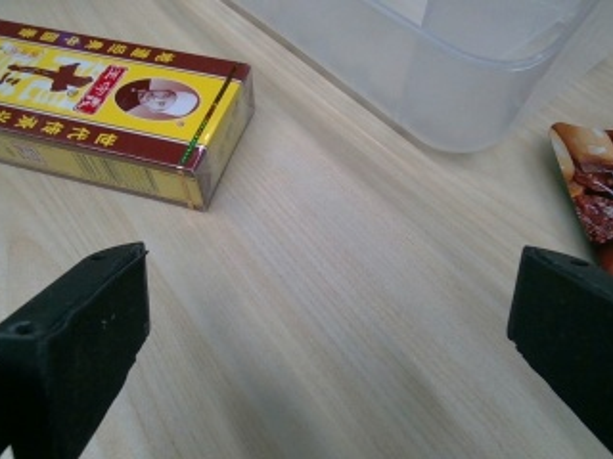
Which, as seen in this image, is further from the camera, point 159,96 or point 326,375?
point 159,96

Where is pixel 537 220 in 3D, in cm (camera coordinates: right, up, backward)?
(8.6, 0.3, -15.8)

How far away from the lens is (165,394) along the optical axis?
0.121 metres

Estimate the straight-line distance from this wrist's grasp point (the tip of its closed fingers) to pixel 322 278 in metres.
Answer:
0.032

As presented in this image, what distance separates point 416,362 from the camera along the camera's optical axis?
12.9 cm

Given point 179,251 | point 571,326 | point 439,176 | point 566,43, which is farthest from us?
point 439,176

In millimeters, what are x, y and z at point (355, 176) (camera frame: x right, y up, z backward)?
(19, 21, -166)

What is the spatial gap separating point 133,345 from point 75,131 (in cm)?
9.7

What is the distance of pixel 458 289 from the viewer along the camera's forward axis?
142mm

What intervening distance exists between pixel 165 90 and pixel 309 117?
0.201ft

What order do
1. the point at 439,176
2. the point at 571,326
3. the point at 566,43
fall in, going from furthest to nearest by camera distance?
the point at 439,176 → the point at 566,43 → the point at 571,326

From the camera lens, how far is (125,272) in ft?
0.253

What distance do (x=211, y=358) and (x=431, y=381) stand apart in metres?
0.067

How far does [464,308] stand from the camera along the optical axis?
13.9cm

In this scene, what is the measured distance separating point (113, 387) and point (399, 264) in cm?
10.0

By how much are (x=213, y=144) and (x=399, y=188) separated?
73mm

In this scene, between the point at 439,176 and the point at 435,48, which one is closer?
the point at 435,48

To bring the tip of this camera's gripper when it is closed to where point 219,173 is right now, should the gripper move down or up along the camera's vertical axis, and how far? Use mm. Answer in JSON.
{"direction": "up", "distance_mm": 28}

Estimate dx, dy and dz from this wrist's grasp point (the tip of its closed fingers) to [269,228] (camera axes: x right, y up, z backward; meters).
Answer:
(-0.017, 0.007, -0.040)

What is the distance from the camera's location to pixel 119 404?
0.118 meters

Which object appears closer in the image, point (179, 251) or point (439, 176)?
point (179, 251)

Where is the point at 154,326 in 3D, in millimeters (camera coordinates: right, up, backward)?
(-49, -31, -131)

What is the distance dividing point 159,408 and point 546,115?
7.65 inches

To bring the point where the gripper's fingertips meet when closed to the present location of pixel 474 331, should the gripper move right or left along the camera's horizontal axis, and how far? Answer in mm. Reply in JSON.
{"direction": "right", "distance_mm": 50}

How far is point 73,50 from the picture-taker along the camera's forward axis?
167 mm

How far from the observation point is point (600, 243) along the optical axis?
14.5 cm

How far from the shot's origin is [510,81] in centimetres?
12.8
